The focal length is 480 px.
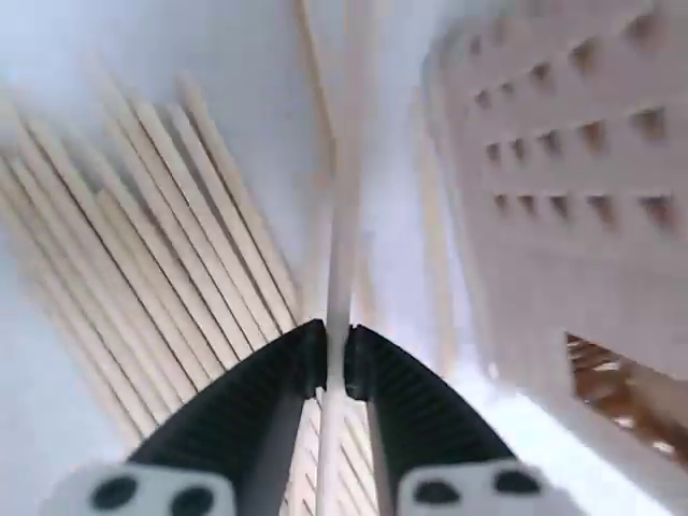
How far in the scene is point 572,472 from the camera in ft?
0.672

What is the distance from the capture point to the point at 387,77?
16.7 cm

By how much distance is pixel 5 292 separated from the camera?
160mm

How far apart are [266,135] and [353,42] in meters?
0.043

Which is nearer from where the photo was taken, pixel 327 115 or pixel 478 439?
pixel 478 439

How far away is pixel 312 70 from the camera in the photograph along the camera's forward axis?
0.162 meters

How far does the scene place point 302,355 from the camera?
0.119m

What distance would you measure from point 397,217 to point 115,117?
99 mm

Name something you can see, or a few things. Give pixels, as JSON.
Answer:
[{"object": "single chopstick", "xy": [342, 247]}]

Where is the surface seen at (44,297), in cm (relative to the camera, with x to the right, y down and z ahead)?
(-10.5, 1.3, 16.3)

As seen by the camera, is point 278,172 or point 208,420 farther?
point 278,172

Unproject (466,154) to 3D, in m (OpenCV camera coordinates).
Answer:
(0.038, -0.036, 0.166)

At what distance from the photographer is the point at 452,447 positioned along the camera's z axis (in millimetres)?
87

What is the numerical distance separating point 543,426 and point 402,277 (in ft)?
0.285

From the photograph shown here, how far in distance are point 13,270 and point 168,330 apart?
5.2 cm

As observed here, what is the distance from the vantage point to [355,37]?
162 millimetres

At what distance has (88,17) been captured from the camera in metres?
0.145
